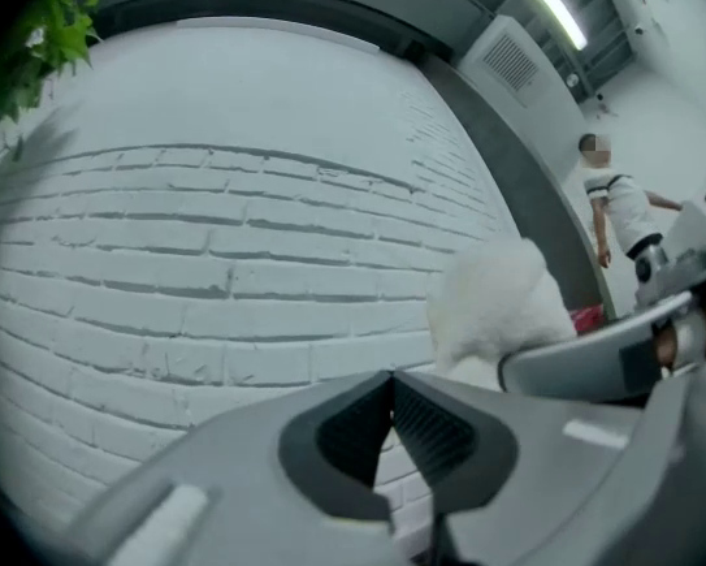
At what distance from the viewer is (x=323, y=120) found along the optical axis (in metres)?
0.471

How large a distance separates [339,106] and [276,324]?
0.706 m

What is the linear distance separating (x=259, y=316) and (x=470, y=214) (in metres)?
0.657

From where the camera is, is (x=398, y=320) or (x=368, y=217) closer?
(x=398, y=320)

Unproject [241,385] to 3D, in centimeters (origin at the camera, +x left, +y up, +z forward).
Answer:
(15.5, -13.9, 23.8)

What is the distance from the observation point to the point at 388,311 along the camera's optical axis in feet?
1.144

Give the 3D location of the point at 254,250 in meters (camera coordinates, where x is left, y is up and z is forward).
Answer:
(0.161, 0.052, 0.305)

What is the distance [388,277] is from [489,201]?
0.657 metres

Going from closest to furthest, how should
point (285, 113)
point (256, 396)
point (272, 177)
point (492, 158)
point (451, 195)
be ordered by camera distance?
point (256, 396), point (272, 177), point (285, 113), point (451, 195), point (492, 158)

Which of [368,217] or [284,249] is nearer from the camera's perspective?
[284,249]

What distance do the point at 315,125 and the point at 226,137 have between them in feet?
0.768

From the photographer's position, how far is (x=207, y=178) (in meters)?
0.310

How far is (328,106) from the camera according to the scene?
1.664ft

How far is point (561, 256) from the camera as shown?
43.2cm

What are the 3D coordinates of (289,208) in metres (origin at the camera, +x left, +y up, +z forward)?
(0.121, 0.138, 0.350)

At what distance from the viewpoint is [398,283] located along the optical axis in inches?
14.80

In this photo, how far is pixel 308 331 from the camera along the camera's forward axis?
294mm

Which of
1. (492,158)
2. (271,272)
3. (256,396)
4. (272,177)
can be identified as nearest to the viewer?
(256,396)

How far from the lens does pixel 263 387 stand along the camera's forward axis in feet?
0.809

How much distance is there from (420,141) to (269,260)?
2.326ft

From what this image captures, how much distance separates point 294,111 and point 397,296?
58.4 centimetres

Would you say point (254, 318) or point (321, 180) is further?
point (321, 180)

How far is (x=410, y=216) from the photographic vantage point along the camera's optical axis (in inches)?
17.73
